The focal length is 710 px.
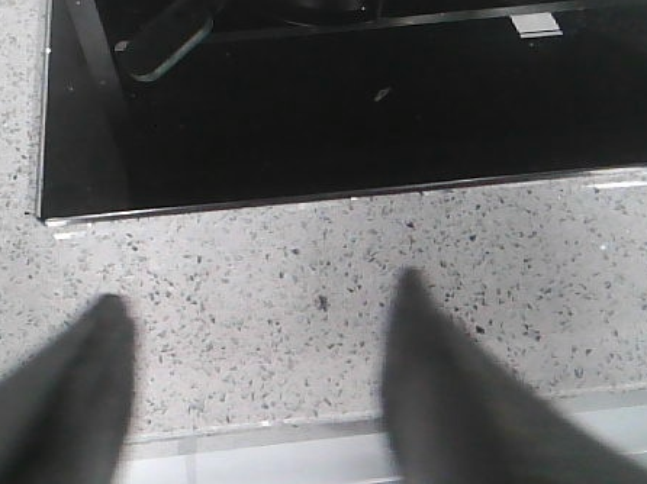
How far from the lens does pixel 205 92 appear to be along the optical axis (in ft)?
1.012

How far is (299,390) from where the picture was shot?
0.861 ft

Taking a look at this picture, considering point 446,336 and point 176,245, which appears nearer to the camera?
point 446,336

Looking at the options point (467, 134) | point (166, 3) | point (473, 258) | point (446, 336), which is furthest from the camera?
point (166, 3)

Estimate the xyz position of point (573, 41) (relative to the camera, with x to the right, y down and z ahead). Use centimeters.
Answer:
(11.4, -9.2, 33.0)

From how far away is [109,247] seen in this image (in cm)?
28.0

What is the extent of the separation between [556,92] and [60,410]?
28.2 cm

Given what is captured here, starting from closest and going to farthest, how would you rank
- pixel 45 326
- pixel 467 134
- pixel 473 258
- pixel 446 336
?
pixel 446 336, pixel 45 326, pixel 473 258, pixel 467 134

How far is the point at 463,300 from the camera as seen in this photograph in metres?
0.279

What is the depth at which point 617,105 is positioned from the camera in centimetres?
31.7

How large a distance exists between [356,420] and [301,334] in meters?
0.036

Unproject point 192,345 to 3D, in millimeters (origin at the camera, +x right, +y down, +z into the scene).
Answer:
(-49, 39, 266)

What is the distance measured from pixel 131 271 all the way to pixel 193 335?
1.43 inches

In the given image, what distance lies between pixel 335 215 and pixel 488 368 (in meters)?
0.198

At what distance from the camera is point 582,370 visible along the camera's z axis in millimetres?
272

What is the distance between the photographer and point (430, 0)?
0.337m

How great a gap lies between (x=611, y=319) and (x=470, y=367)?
0.673ft

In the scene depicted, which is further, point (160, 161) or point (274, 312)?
point (160, 161)

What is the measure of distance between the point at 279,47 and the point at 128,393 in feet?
0.779

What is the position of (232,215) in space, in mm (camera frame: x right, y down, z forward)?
(-37, -11, 288)

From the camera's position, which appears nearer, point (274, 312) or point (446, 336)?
point (446, 336)

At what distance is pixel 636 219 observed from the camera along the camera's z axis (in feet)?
0.974

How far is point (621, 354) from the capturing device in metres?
0.275
